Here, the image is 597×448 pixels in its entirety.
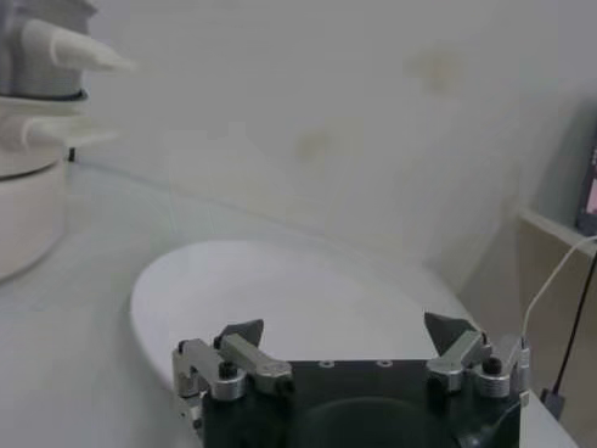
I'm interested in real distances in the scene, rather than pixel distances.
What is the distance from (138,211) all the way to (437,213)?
49.3 cm

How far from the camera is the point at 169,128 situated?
651mm

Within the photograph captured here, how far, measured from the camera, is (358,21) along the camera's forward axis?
2.041ft

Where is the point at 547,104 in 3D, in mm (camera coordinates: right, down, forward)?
(435, -209, 668)

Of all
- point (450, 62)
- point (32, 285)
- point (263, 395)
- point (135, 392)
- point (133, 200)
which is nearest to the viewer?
point (263, 395)

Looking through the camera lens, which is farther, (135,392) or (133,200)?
(133,200)

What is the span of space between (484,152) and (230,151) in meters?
0.44

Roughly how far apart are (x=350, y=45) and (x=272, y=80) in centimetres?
13.5

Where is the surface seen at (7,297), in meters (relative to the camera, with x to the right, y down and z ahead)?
(-0.222, 0.056, 0.320)

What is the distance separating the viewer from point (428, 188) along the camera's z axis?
27.51 inches

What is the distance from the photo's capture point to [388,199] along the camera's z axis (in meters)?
0.70

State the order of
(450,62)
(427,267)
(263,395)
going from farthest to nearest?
(427,267)
(450,62)
(263,395)

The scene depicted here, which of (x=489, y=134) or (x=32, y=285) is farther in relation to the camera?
(x=489, y=134)

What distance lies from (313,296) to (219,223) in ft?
0.69

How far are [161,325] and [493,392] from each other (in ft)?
0.81

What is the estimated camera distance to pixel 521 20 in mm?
631

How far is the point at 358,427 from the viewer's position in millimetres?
124

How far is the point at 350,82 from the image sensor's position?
2.118 ft

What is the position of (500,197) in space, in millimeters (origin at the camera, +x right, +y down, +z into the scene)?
(372, -48, 710)

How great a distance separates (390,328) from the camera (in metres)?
0.44

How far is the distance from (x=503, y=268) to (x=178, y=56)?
688 millimetres

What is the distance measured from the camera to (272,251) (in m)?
0.50

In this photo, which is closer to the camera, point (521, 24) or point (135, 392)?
point (135, 392)
